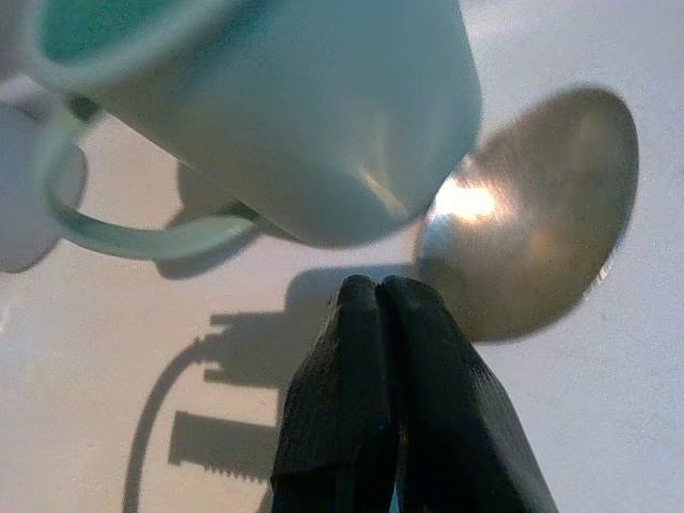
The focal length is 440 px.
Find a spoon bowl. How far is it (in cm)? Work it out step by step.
Position in the image: (534, 214)
Endpoints: (480, 151), (600, 274)
Size in pixels = √((600 - 480)² + (274 - 151)²) = 172 px
Physical size ≈ 4.4 cm
Depth = focal length × physical size / size in pixels = 440 × 4.4 / 172 = 11.3 cm
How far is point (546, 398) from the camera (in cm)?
9.6
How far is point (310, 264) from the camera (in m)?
0.14
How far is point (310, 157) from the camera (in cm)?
9.2
